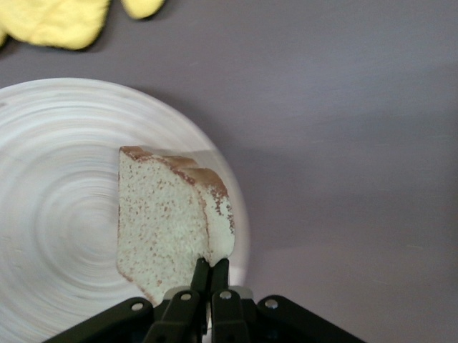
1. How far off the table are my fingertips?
Roughly 137 mm.
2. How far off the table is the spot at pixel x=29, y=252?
Roughly 18 mm.
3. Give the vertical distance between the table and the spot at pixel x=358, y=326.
Roughly 0 mm.
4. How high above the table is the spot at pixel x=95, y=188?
Roughly 18 mm.
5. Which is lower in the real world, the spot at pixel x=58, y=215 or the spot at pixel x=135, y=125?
The spot at pixel x=58, y=215.
